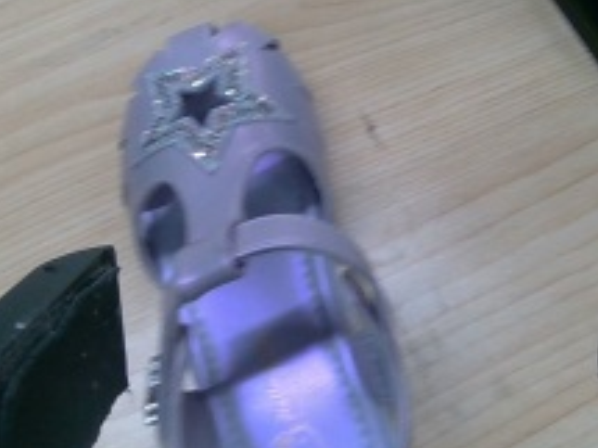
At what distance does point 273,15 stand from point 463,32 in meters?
0.075

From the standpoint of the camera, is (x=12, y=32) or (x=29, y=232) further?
(x=12, y=32)

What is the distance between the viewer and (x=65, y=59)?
252mm

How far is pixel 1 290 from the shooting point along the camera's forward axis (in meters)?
0.221

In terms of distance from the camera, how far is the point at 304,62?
0.777 ft

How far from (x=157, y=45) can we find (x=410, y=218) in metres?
0.125

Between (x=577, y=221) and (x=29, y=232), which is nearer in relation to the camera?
(x=577, y=221)

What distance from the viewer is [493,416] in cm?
18.6

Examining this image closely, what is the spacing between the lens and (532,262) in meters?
0.200

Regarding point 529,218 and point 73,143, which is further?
point 73,143

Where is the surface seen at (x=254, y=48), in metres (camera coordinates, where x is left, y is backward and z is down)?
(0.015, -0.208, -0.060)

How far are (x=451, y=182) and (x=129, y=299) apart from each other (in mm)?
122

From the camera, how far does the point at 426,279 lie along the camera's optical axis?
0.203m

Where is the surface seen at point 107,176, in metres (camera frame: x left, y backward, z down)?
(0.073, -0.232, -0.018)

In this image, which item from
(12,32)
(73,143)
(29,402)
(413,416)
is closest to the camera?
(29,402)

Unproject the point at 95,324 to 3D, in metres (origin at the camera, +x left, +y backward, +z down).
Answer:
(0.030, -0.088, 0.015)

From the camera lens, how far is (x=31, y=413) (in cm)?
7.0

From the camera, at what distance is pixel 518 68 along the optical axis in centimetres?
22.4

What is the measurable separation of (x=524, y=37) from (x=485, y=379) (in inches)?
5.03

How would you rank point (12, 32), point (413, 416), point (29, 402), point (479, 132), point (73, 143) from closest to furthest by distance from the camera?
point (29, 402) < point (413, 416) < point (479, 132) < point (73, 143) < point (12, 32)

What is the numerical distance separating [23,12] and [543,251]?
23.3 cm

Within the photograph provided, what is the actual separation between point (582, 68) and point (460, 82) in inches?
1.73

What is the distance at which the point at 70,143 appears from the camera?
23.9 centimetres
